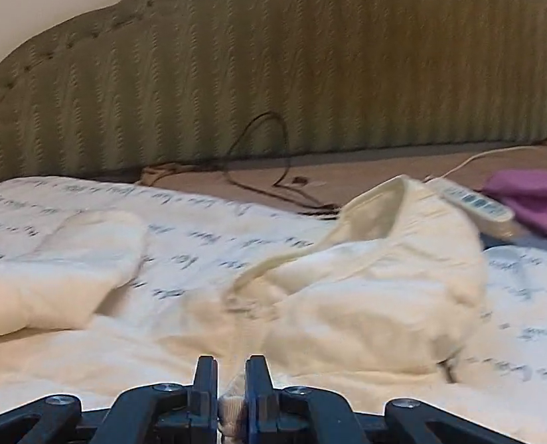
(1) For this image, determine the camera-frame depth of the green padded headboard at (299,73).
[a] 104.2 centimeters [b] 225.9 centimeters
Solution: a
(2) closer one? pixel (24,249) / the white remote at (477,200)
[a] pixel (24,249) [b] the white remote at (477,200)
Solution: a
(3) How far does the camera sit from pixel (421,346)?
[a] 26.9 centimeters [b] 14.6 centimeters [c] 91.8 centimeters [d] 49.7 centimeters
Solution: a
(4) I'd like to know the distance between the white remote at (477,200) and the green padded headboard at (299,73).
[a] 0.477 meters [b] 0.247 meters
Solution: a
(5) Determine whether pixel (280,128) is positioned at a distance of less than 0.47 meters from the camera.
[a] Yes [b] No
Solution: b
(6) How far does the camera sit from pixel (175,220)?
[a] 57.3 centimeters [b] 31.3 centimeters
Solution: a
